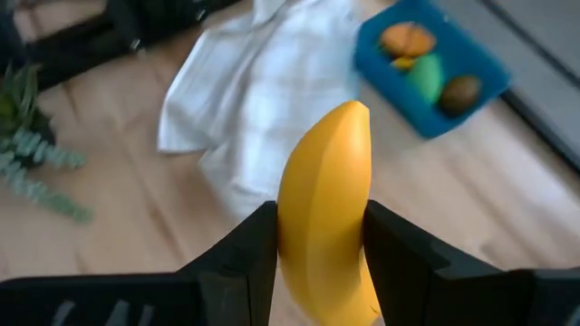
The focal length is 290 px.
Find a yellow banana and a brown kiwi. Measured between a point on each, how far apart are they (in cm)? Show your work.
Yellow banana: pixel (328, 181), depth ~ 8.6 cm
Brown kiwi: pixel (460, 91), depth ~ 39.4 cm
Offset across the image ~ 23.6 cm
Depth offset = 39.4 - 8.6 = 30.8 cm
Total distance = sqrt(offset across the image**2 + depth offset**2) = sqrt(23.6**2 + 30.8**2) = 38.8 cm
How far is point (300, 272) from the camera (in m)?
0.093
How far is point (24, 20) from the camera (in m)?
0.456
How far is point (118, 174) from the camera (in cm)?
38.4
